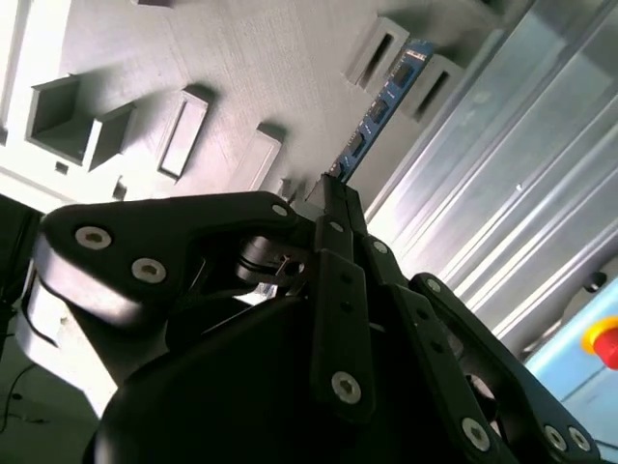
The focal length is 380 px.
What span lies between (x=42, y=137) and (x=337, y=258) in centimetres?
19.4

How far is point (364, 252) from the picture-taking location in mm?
125

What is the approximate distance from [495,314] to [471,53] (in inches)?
8.09

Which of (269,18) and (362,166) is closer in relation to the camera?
(269,18)

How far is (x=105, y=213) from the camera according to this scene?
3.22 inches

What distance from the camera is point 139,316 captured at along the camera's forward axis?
7.0 centimetres

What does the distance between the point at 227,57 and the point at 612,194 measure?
27.1 cm

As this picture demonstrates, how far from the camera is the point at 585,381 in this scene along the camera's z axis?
29.6 cm

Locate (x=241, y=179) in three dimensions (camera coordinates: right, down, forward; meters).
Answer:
(-0.042, -0.031, 0.243)

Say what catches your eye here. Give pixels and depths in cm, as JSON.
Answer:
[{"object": "tray", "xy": [193, 57], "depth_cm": 21.6}]

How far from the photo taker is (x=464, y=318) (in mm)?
115

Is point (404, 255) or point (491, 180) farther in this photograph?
point (404, 255)

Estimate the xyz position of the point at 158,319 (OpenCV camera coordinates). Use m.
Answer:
(-0.028, 0.017, 0.073)

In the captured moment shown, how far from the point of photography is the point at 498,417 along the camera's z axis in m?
0.094

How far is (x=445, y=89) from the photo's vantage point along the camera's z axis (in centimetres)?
20.1

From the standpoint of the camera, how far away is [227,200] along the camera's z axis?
10.8cm

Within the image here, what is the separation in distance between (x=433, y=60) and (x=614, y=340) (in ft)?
0.728

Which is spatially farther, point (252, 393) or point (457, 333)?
point (457, 333)
